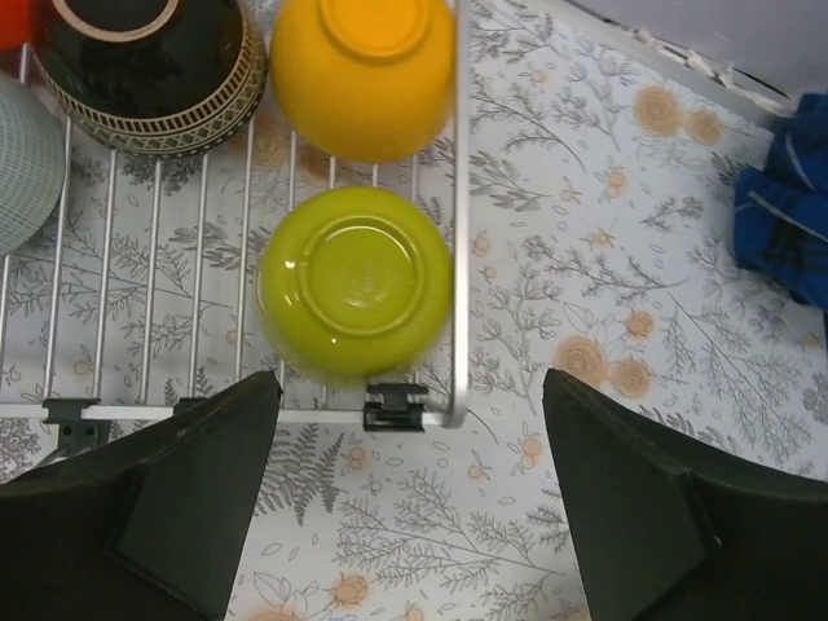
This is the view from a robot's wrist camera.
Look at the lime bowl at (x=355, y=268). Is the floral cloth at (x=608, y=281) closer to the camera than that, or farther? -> farther
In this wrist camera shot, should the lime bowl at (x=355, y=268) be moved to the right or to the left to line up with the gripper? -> right
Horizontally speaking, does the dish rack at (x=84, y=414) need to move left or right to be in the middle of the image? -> right
